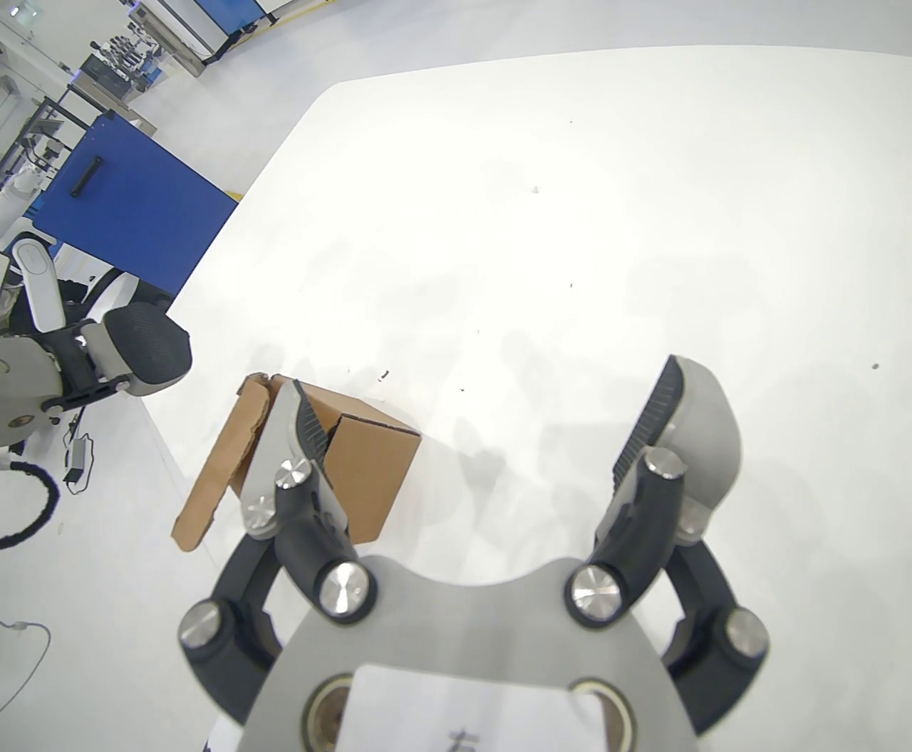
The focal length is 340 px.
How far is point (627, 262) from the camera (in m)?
0.240
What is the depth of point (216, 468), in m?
0.146
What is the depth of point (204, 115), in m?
3.468
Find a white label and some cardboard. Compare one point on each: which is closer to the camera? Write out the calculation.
White label: pixel (394, 708), depth ≈ 4.4 cm
Cardboard: pixel (372, 450), depth ≈ 21.1 cm
Comparison: 4.4 < 21.1
Closer: white label
